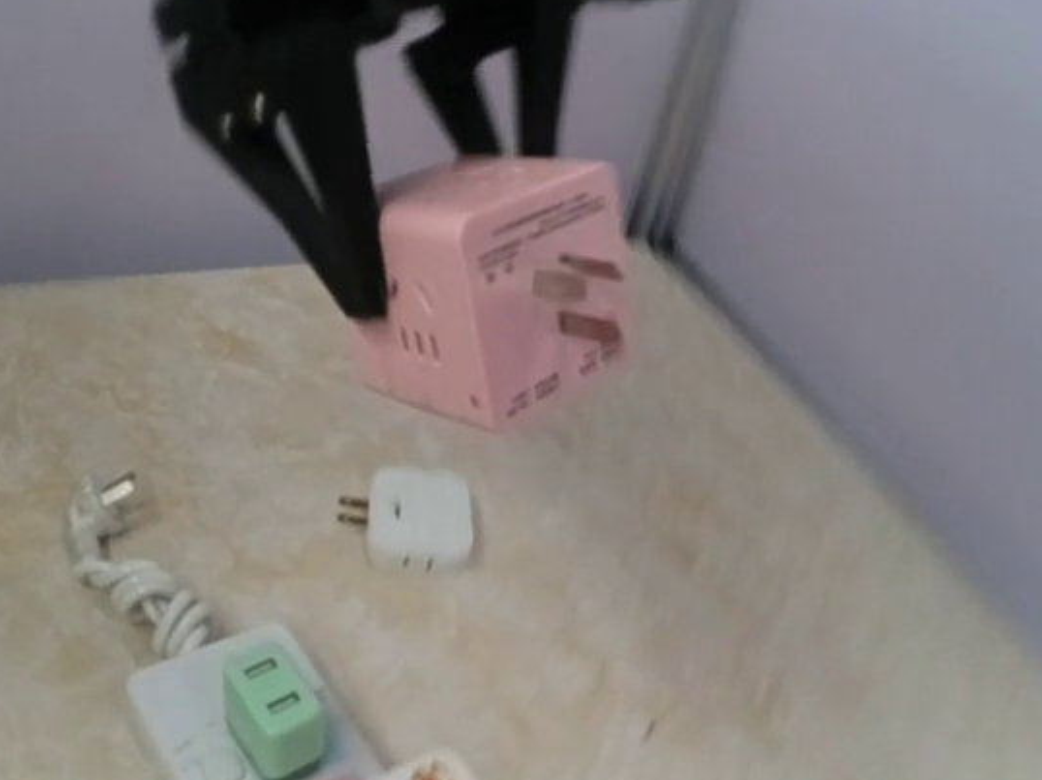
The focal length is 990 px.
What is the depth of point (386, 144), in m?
0.76
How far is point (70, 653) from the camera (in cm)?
42.4
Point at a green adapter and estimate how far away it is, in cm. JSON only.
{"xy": [272, 711], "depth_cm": 34.9}
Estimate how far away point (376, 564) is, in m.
0.52
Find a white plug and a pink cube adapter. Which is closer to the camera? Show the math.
White plug: at (415, 515), depth ≈ 53.2 cm
Pink cube adapter: at (504, 250), depth ≈ 23.8 cm
Comparison: 23.8 < 53.2
Closer: pink cube adapter
